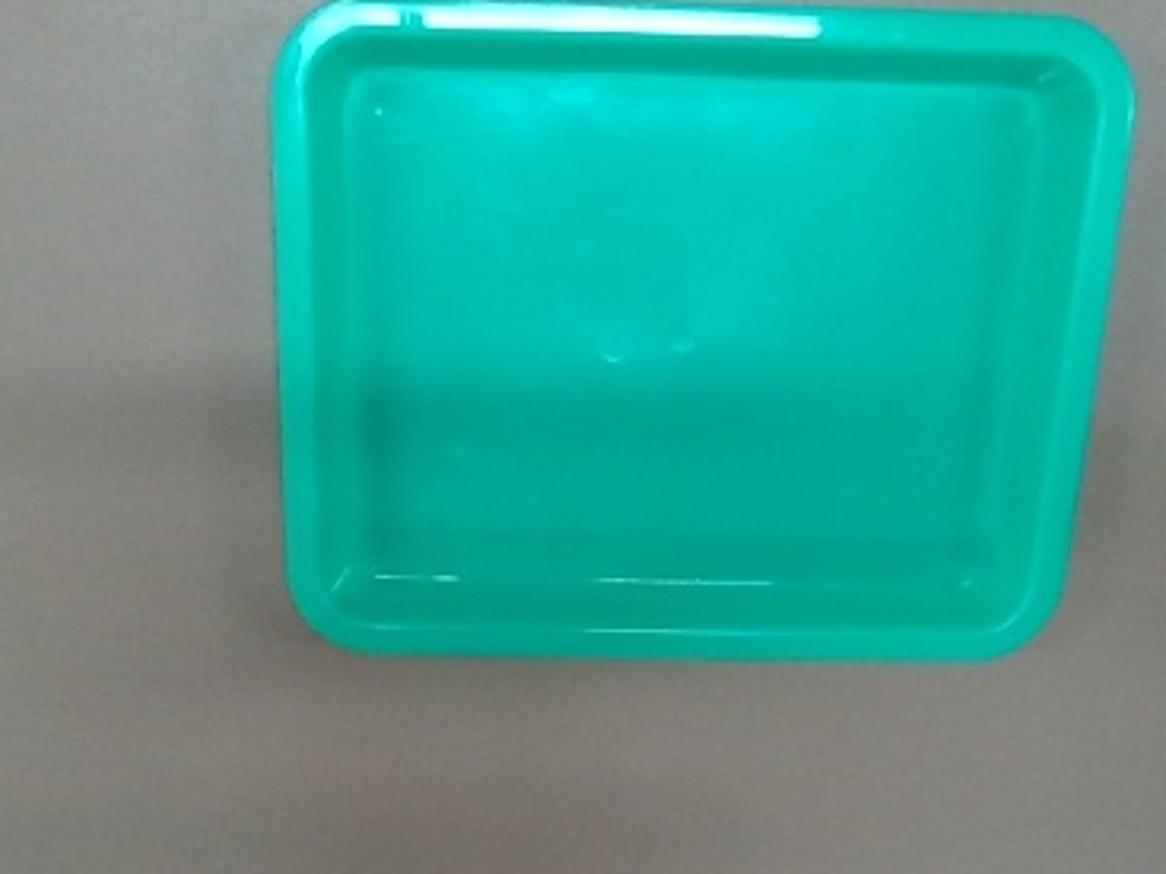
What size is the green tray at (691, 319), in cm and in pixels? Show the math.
True size ~ 32.9 cm
Edge pixels: (280, 320), (1097, 343)
Size in pixels = sqrt((1097 - 280)**2 + (343 - 320)**2) = 817 px
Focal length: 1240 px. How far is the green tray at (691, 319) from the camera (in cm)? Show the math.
Distance from the camera = focal length * true size / size in pixels = 1240 * 32.9 / 817 = 49.9 cm
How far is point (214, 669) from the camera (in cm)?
56.0
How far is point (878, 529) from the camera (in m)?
0.55
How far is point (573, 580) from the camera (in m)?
0.55
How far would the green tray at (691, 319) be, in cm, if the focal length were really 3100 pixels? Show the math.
Distance from the camera = focal length * true size / size in pixels = 3100 * 32.9 / 817 = 124.8 cm
